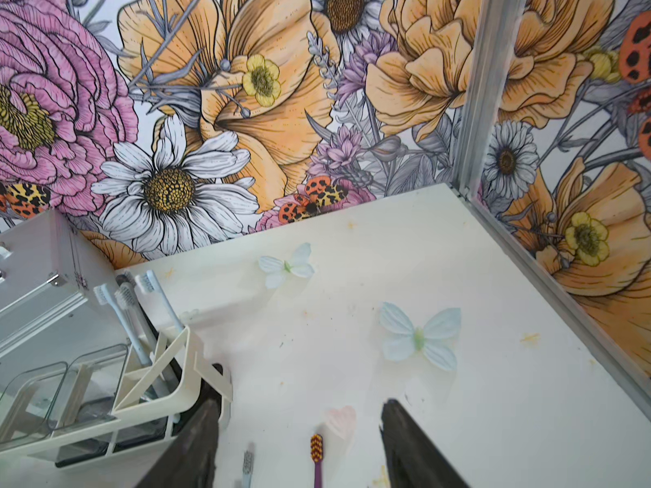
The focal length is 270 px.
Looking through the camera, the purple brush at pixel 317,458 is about 285 millimetres away.
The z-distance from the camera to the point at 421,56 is 455 millimetres.
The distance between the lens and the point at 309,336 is 394 millimetres.
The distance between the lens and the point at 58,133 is 404 millimetres.
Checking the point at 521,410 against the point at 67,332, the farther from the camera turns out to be the point at 67,332.
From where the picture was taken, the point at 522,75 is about 436 millimetres away.
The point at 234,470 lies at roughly 294 millimetres from the camera.
